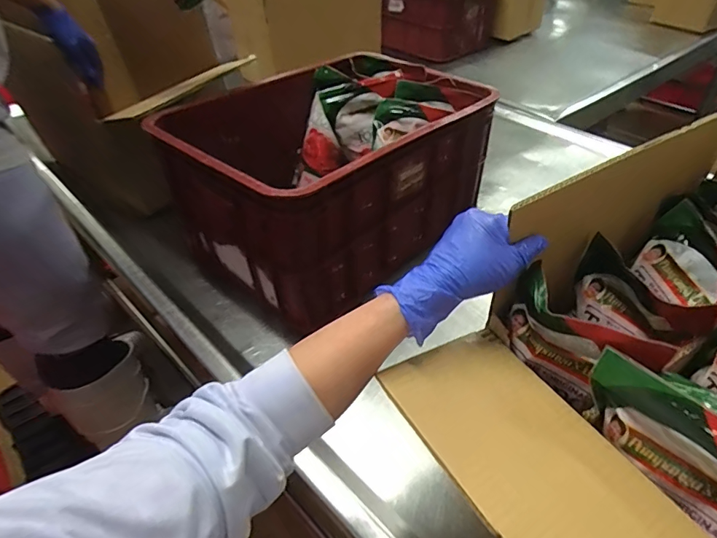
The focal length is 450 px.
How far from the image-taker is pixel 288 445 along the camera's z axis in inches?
13.00

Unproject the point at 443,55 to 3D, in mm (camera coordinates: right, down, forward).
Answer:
(335, -834, 1721)

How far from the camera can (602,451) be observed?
0.329 m

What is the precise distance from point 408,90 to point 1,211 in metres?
0.671

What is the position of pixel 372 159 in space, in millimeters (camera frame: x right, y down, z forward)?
(21, -148, 602)

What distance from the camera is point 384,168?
25.15 inches

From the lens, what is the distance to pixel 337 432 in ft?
2.100

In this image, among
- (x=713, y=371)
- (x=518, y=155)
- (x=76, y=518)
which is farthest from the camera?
(x=518, y=155)

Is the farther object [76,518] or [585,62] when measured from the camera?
[585,62]

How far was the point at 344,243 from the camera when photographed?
653mm

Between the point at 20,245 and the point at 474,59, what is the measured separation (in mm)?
1579

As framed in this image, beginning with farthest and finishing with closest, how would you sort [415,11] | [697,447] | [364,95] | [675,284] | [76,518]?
[415,11] > [364,95] > [675,284] > [697,447] > [76,518]

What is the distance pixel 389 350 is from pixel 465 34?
1.650 m

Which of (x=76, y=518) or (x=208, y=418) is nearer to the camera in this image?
(x=76, y=518)

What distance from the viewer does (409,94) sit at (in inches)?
32.60

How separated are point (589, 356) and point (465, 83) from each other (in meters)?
0.600

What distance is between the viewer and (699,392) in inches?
12.40

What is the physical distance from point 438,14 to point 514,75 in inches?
14.63

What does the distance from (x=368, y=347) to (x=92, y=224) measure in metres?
0.761

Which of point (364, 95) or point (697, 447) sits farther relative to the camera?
point (364, 95)

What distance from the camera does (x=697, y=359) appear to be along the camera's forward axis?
43.2cm

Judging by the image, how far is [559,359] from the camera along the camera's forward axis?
1.276 ft

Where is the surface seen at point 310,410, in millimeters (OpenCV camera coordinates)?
(-34, 103, 332)
